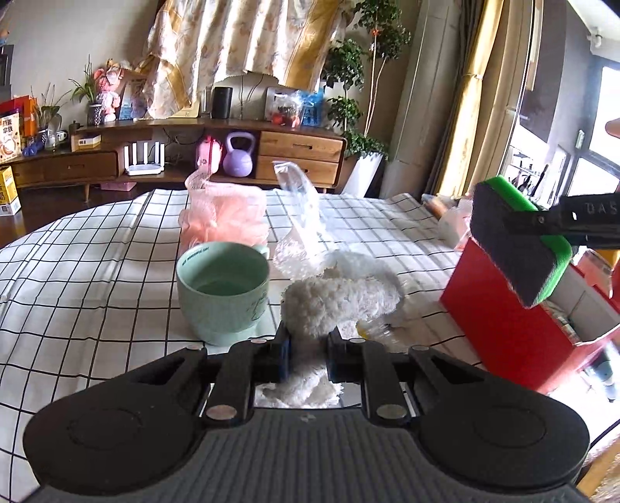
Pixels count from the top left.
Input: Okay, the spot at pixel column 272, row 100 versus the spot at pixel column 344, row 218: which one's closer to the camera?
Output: spot at pixel column 344, row 218
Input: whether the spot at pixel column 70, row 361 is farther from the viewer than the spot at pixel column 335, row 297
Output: Yes.
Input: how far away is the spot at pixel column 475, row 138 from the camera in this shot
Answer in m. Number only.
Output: 1.48
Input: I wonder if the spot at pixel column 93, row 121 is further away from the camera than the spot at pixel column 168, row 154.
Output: No.
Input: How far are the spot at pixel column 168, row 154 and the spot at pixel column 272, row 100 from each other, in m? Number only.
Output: 0.73
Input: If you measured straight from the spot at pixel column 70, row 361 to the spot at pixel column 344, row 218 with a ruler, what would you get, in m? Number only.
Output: 0.50
